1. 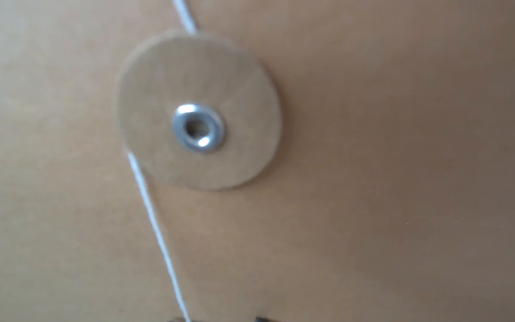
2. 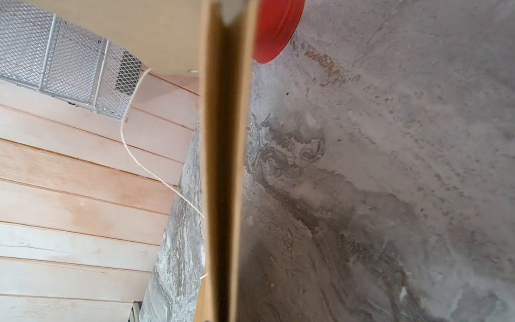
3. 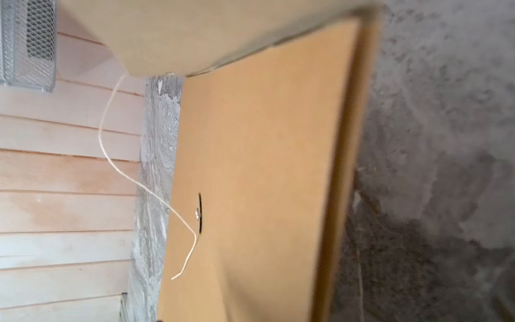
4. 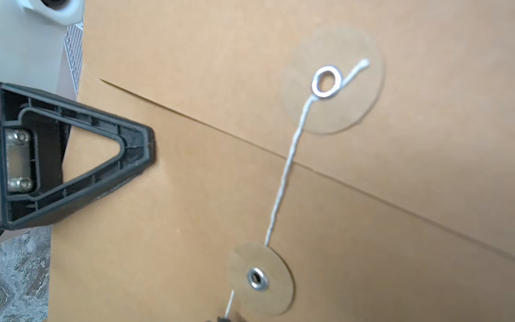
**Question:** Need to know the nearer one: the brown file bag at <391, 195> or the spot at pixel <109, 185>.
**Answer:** The brown file bag at <391, 195>

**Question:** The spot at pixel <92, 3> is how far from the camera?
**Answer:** 4.4 in

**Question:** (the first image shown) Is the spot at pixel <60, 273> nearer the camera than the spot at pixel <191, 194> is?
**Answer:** No

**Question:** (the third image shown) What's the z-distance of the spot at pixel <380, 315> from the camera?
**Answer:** 3.8 in

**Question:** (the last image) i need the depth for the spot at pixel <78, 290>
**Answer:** 5.3 in

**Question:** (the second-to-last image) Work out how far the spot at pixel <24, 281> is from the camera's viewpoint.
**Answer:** 16.9 in

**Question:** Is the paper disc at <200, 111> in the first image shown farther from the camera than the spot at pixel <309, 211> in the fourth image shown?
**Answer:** No

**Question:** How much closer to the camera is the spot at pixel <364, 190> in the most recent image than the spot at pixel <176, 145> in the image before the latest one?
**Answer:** 8.3 in

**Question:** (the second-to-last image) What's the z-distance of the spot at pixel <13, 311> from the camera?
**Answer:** 16.8 in

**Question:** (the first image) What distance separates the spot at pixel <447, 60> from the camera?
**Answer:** 2.0 in

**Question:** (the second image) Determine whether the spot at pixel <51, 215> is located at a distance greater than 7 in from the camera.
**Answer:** Yes

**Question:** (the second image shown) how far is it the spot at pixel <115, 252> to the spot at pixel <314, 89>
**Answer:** 19.9 in

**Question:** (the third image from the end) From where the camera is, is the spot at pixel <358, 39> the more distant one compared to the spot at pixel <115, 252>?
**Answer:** No

